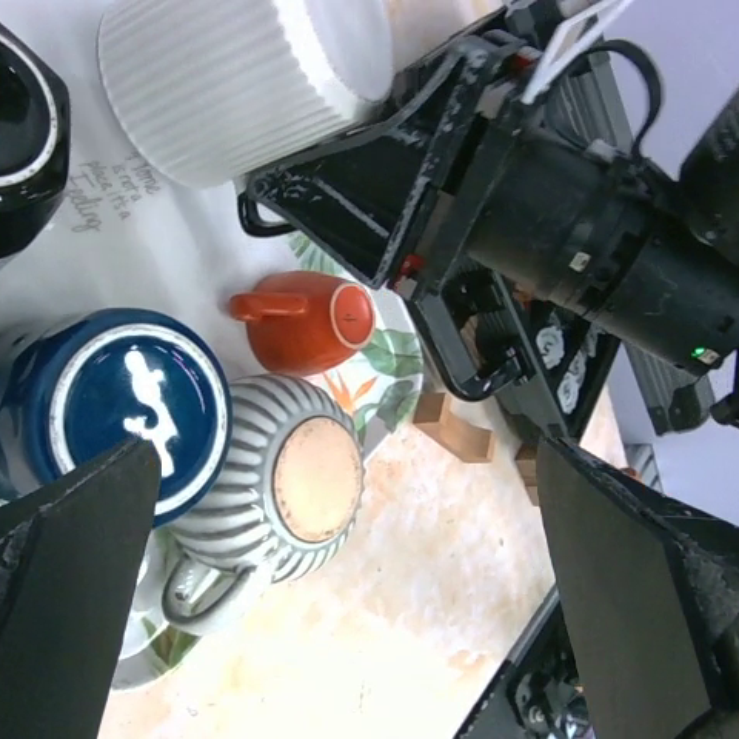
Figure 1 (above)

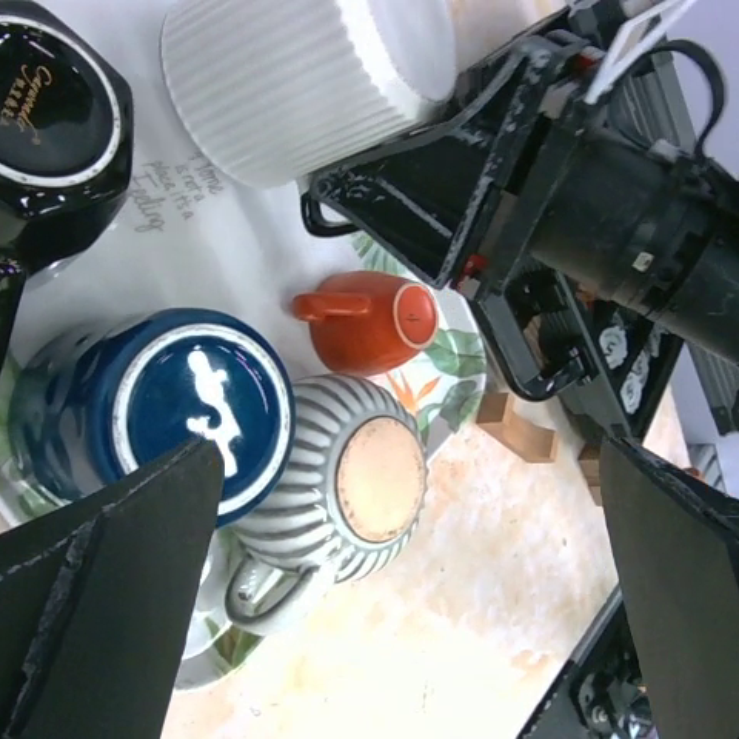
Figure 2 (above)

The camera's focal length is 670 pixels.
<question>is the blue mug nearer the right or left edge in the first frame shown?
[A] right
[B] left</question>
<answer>[B] left</answer>
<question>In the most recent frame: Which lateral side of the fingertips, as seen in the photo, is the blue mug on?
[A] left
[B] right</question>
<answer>[A] left</answer>
